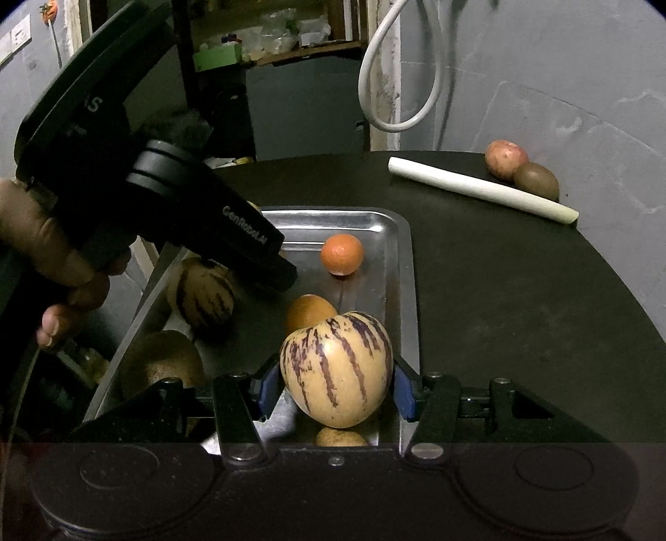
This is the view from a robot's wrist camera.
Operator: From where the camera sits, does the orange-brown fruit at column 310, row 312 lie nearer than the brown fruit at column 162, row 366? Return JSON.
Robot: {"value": false}
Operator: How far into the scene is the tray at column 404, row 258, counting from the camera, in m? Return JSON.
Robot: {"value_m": 0.242}
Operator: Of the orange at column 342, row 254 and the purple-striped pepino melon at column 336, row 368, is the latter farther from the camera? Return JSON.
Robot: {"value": false}
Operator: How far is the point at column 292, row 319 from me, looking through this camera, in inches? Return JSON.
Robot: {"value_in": 7.5}
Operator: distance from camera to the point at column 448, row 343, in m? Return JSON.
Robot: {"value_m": 0.200}
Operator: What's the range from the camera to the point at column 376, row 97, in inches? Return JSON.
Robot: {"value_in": 25.1}
